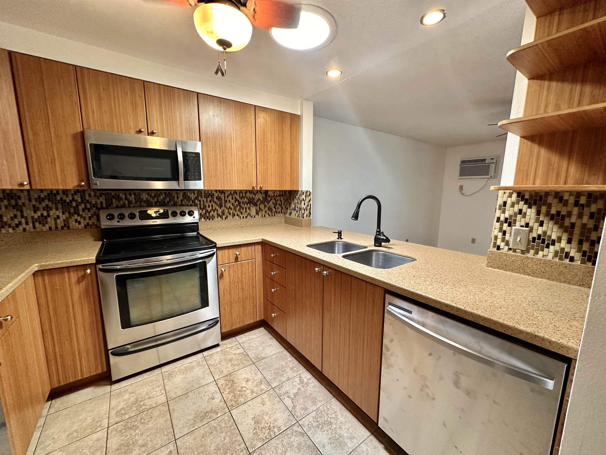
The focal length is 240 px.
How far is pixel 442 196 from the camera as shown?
5.65 meters

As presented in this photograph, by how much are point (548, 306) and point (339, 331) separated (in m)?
0.95

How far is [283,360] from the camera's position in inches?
74.7

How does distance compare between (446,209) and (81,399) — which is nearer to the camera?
(81,399)

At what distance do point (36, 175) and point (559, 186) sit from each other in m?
2.77

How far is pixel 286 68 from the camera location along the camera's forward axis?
1872mm

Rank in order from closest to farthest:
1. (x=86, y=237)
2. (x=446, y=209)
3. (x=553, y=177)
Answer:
1. (x=553, y=177)
2. (x=86, y=237)
3. (x=446, y=209)

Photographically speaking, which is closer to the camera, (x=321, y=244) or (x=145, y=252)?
(x=145, y=252)

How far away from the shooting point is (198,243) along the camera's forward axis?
6.31 ft

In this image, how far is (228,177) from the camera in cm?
227

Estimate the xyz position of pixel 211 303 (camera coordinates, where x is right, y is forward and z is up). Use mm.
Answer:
(-756, 1986, -629)

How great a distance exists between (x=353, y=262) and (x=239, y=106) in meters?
1.81

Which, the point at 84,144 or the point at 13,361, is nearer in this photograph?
the point at 13,361

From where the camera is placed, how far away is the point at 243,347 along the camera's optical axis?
2.07 m

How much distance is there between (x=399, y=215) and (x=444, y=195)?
65.3 inches

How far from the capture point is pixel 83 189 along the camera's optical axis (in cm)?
177

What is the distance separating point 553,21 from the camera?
1.03 meters

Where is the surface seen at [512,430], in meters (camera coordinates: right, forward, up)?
(0.68, 0.78, -0.66)

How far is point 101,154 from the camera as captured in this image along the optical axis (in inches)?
65.7

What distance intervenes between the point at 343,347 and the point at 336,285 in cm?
37

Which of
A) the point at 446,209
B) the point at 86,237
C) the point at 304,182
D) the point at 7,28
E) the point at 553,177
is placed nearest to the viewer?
the point at 553,177

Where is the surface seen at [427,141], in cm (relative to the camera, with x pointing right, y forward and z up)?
(249, 480, 172)

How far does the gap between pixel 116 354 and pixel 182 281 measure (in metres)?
0.60
